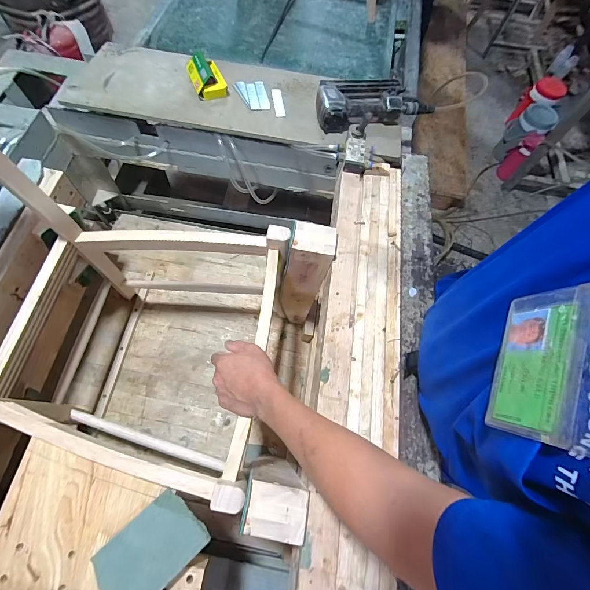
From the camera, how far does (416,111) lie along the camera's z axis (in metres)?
0.79

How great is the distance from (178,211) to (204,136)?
40.1 centimetres

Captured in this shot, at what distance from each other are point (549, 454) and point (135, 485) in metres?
0.52

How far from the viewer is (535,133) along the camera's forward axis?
1625mm

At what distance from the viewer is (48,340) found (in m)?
0.77

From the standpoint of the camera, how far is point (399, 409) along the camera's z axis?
54.0 cm

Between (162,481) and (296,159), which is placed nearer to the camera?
(162,481)

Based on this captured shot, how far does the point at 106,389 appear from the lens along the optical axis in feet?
2.94

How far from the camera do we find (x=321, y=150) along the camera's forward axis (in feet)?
2.35

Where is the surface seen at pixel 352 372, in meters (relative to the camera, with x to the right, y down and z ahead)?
(0.092, 0.125, 0.544)

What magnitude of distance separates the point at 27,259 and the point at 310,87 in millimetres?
779

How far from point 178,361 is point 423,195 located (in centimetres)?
77.8

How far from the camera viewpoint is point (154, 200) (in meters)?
1.12

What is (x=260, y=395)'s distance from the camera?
0.47 metres

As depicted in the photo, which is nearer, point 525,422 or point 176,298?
point 525,422

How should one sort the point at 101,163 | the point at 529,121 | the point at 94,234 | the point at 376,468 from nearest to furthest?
1. the point at 376,468
2. the point at 94,234
3. the point at 101,163
4. the point at 529,121

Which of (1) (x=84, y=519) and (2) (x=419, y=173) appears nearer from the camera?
(1) (x=84, y=519)

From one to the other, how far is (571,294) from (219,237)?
53.8cm

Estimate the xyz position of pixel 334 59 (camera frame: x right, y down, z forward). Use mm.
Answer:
(129, -786, 1047)

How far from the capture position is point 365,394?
534 mm

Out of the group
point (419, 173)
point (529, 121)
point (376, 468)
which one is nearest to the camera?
point (376, 468)

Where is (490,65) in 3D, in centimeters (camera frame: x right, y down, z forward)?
(126.9, -149.8, 211.5)

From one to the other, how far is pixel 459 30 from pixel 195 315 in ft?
8.27
